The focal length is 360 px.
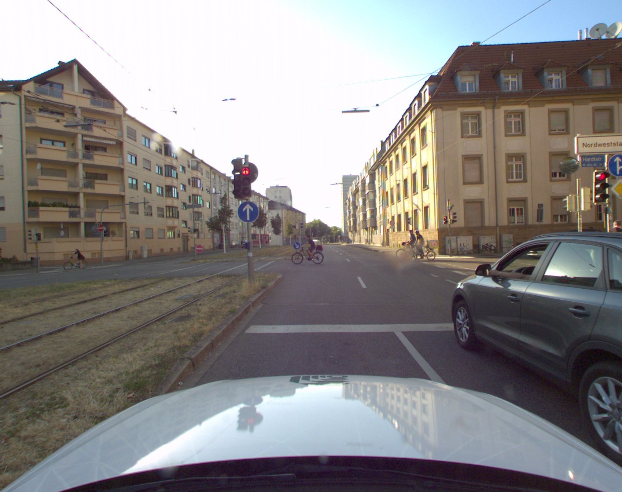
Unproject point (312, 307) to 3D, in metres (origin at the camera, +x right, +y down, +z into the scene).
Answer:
(0.05, 1.33, 7.84)

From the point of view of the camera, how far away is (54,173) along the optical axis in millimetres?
34073

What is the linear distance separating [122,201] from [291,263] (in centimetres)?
2474

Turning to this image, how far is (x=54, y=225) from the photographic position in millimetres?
34027

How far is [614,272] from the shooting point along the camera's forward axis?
2.62 m

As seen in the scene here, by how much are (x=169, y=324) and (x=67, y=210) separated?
33.6 metres

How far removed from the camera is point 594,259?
283 centimetres

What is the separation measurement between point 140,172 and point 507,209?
126 feet

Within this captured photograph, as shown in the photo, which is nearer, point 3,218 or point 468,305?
point 468,305

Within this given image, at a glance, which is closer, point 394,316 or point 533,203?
point 394,316

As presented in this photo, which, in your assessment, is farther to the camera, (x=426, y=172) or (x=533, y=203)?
(x=426, y=172)

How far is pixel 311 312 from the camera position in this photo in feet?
23.9

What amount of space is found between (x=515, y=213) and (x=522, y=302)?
27.5 metres

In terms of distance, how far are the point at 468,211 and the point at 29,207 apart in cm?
3717

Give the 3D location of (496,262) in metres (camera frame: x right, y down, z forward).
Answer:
(2.24, 0.20, 4.28)

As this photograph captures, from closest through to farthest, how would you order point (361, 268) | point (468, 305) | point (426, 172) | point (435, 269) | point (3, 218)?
point (468, 305), point (435, 269), point (361, 268), point (426, 172), point (3, 218)

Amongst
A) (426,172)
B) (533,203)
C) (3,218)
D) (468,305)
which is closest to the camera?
(468,305)

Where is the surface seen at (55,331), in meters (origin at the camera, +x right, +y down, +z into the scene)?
(-4.38, 1.45, 6.15)

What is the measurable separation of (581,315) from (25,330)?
26.1 ft

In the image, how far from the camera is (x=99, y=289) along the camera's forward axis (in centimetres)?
1184

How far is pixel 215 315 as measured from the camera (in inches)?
261

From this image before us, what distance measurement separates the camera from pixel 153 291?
11.2 metres

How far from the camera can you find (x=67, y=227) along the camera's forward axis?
34738 mm
